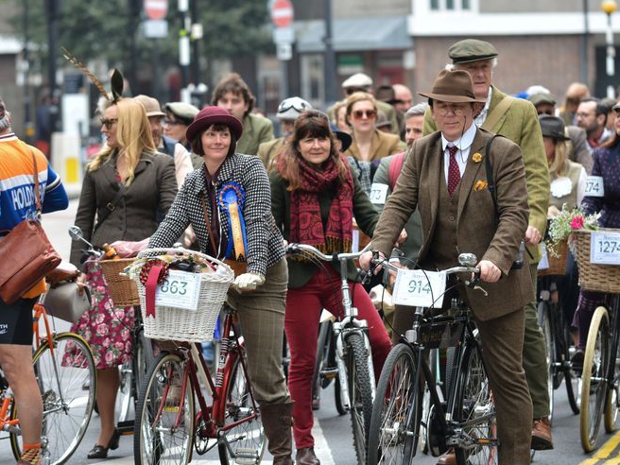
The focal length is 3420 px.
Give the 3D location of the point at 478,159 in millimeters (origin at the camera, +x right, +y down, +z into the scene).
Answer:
(783, -340, 15877)

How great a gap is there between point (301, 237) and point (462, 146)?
2.10 meters

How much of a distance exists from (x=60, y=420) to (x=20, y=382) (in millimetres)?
1236

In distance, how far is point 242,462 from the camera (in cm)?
1718

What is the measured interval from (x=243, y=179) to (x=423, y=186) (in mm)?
919

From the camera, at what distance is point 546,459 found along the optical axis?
1867 cm

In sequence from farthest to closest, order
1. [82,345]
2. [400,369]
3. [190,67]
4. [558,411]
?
[190,67], [558,411], [82,345], [400,369]

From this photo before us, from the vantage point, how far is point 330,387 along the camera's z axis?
79.6 ft

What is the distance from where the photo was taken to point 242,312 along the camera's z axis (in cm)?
1658

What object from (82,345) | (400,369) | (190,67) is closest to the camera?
(400,369)

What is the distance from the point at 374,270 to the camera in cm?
1547

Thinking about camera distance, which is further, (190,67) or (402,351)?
(190,67)

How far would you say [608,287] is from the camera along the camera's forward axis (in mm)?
19380

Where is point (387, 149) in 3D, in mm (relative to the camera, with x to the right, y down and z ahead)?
(543, -583, 24102)

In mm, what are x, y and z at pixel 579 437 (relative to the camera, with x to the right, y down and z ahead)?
(1574, 1194, 19971)

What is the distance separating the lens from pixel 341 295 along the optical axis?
1807 centimetres

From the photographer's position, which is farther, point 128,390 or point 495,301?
point 128,390

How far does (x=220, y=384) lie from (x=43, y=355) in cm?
132

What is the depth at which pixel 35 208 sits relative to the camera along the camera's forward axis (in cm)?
1730

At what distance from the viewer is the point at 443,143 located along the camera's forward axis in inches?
634

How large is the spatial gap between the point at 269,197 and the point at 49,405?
6.82 feet

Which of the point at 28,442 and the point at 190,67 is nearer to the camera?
the point at 28,442

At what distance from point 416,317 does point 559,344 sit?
5543mm
